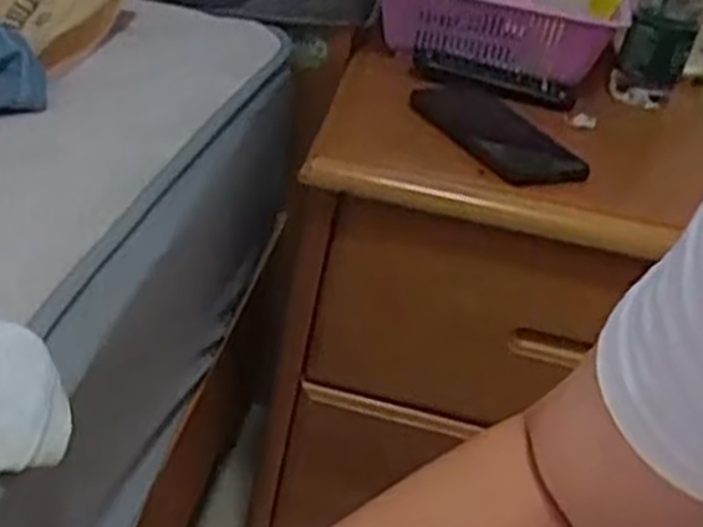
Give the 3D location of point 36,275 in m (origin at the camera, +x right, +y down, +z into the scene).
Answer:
(-0.180, 0.007, 0.522)

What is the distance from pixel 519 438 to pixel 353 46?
27.17 inches

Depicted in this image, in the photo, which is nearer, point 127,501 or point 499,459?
point 499,459

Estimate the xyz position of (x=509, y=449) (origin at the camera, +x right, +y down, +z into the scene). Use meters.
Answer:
(0.066, 0.079, 0.415)

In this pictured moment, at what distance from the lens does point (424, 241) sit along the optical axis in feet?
2.553

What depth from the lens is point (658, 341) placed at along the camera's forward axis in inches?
12.77

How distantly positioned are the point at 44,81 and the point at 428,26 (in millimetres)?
425

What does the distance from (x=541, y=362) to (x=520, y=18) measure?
1.239 feet

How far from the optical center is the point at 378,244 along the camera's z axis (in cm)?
77.1

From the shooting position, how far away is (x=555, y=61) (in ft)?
3.196

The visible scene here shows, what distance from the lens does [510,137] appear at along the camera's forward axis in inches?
37.13

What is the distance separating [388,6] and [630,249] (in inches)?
14.71

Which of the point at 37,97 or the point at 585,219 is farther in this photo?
the point at 585,219

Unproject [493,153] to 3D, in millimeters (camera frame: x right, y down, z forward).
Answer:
(131, -104, 930)

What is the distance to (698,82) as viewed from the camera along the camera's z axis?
1082 millimetres

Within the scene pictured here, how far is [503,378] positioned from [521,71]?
12.34 inches

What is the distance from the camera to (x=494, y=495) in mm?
393

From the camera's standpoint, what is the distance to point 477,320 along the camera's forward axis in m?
0.835

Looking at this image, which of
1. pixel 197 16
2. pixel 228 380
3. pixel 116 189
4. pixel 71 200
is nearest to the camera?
pixel 71 200

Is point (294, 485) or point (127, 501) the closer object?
point (127, 501)

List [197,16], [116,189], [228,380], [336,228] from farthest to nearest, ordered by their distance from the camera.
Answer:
[197,16], [228,380], [336,228], [116,189]

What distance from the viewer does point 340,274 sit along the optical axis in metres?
0.789

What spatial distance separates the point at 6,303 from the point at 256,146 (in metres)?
0.369
